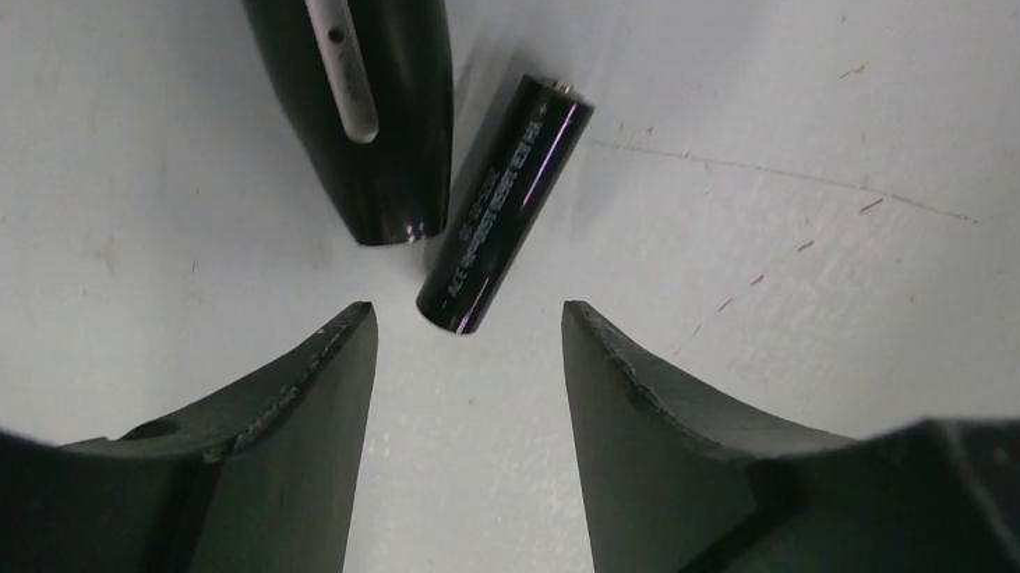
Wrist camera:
### Width of the short black cylinder please. Use cm. Digits only.
1.7

### Give the depth of the short black cylinder relative to the camera. Use cm. Digits only.
13.3

### how long the short black cylinder in real life
Use cm. Digits only.
6.6

